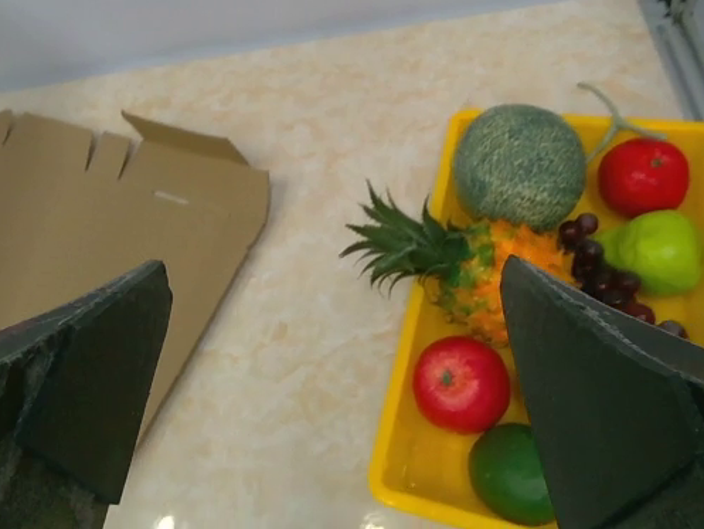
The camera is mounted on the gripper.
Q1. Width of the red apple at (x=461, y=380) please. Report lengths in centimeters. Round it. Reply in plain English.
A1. To fit around the red apple at (x=461, y=380), the fingers should spread 7 cm.

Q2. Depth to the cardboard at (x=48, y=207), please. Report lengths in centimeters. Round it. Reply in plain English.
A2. Measured from the camera, the cardboard at (x=48, y=207) is 72 cm away.

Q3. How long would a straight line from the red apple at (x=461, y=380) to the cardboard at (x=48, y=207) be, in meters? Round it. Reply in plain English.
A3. Measured in 3D, the distance from the red apple at (x=461, y=380) to the cardboard at (x=48, y=207) is 0.58 m.

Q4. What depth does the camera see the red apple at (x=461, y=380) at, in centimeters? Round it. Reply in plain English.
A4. The distance between the lens and the red apple at (x=461, y=380) is 42 cm.

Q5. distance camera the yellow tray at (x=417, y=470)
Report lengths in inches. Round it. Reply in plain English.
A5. In camera coordinates, the yellow tray at (x=417, y=470) has a depth of 18 in.

